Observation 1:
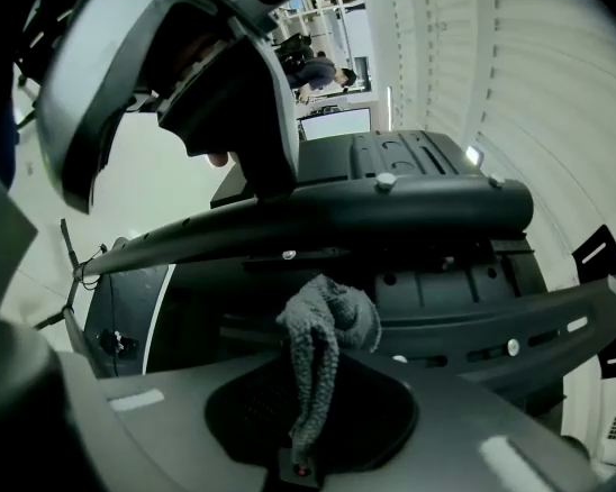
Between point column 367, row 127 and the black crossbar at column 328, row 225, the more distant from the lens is point column 367, row 127.
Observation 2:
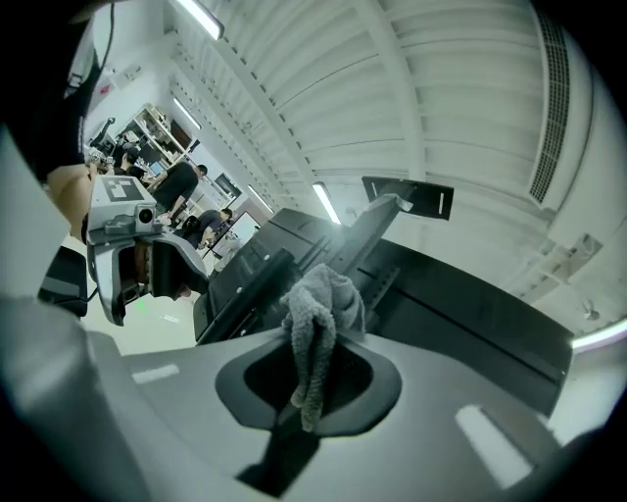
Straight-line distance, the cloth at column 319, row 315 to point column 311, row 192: 298.6 cm.
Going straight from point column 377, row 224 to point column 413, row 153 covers 124.1 cm.
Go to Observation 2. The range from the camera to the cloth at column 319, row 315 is 8.3 cm.
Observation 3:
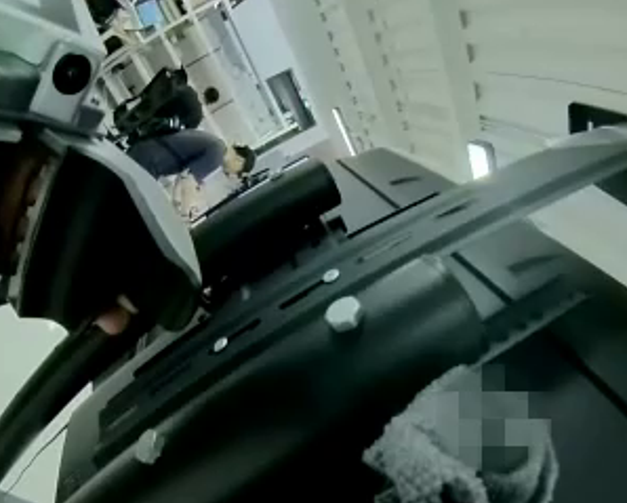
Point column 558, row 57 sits 127.3 cm from the camera.
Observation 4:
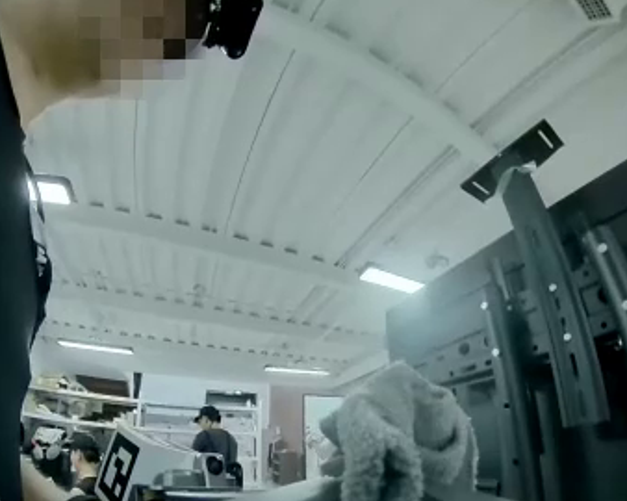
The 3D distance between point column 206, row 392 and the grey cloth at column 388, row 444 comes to 543.9 cm.
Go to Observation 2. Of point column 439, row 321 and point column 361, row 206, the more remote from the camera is point column 361, row 206.
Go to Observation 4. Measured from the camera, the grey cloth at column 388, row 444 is 6.9 cm away.
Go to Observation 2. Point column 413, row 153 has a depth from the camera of 97.1 cm.
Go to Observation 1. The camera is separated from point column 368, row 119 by 188.1 cm.
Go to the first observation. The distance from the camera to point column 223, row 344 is 17.8 cm.
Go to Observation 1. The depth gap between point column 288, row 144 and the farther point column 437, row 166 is 9.9 cm.
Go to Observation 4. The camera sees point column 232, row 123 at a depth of 176.8 cm.
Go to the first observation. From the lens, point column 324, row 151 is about 44.6 cm away.
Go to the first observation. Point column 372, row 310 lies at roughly 10.7 cm from the camera.
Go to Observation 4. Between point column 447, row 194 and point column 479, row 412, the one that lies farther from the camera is point column 447, row 194.
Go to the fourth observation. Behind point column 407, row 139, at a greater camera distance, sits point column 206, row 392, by 279.4 cm.
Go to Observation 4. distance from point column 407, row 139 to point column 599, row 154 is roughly 143.0 cm
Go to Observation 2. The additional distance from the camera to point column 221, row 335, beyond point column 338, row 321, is 17.2 cm.
